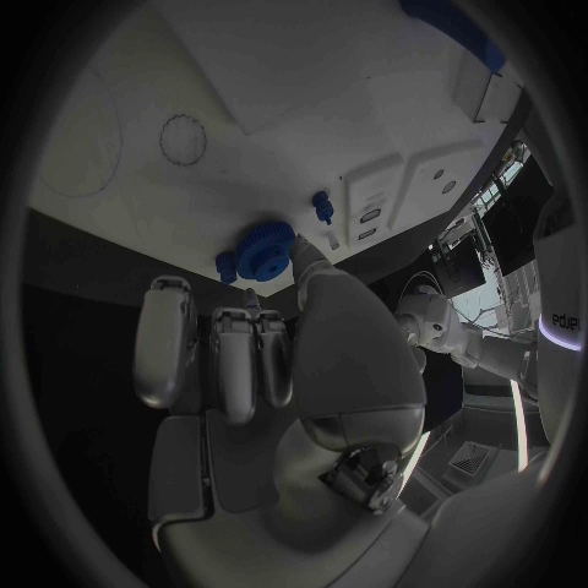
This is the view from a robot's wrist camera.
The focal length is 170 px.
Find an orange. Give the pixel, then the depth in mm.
orange not found

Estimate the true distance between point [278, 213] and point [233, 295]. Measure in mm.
160

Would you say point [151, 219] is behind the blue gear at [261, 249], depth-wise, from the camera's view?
no

